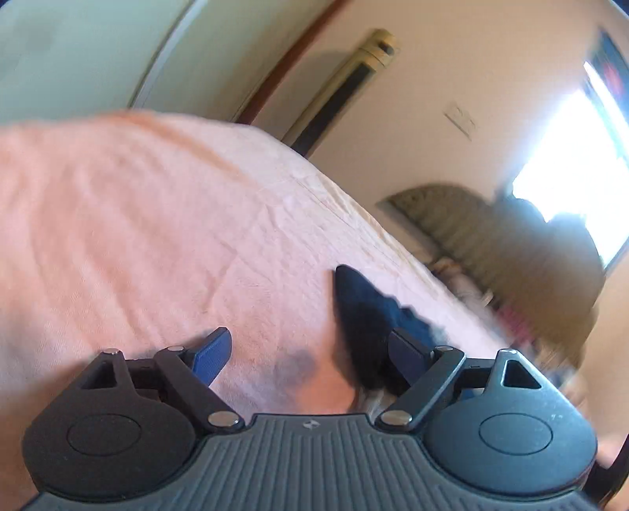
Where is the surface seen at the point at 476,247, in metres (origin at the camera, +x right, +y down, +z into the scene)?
(0.805, -0.072, 1.260)

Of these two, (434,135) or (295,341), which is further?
(434,135)

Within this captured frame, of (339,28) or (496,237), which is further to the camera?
(496,237)

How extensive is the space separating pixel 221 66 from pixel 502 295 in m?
1.647

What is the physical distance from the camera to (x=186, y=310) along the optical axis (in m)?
0.140

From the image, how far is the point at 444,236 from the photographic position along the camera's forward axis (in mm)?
1272

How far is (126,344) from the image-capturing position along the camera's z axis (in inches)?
4.07

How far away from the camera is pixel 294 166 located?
0.491m

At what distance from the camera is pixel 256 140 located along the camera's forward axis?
0.459 metres

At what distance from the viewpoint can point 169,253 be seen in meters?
0.159

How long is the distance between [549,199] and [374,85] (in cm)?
107.1

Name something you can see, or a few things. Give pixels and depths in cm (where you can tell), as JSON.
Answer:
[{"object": "bright window", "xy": [582, 157]}, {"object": "navy sweater", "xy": [362, 311], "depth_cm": 24.7}]

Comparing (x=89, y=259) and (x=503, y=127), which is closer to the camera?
(x=89, y=259)

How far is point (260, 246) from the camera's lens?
0.232 metres

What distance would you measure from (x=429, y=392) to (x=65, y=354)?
12.7 centimetres

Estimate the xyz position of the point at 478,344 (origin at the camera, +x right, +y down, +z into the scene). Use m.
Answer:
(0.334, 0.163, 0.499)

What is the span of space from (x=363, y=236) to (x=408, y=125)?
933 mm

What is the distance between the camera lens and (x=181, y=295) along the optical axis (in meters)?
0.145
